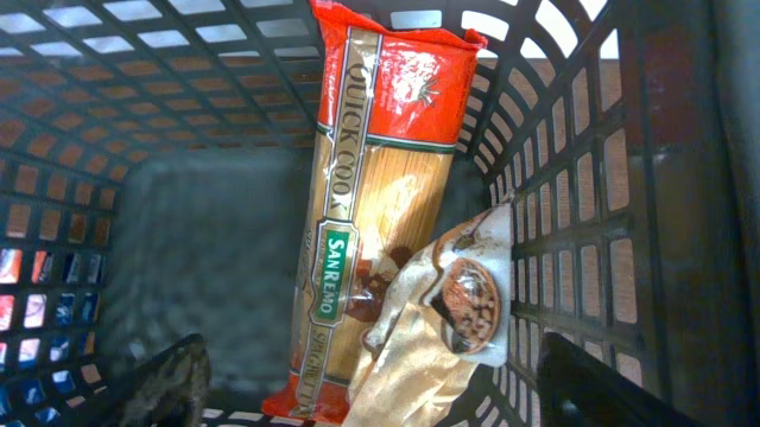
the spaghetti pack seen at 369,203 depth value: 21.0 cm
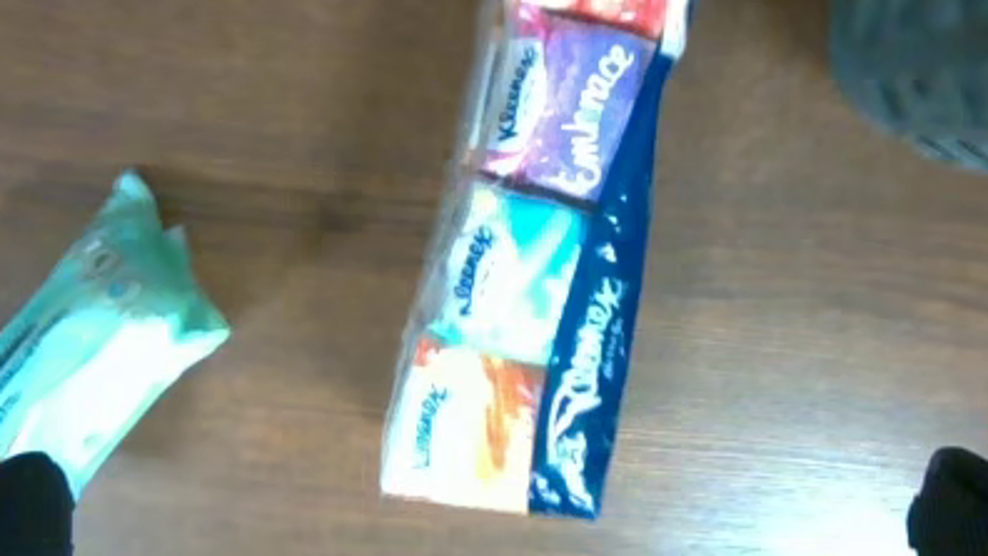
the tissues seen at 73,340 depth value: 24.8 cm
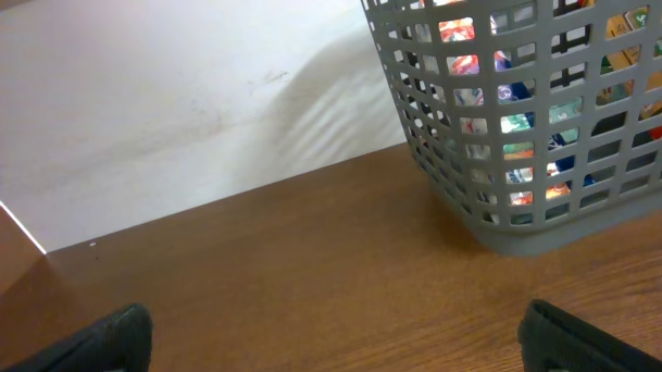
the container seen at 477,222 depth value: 33.1 cm
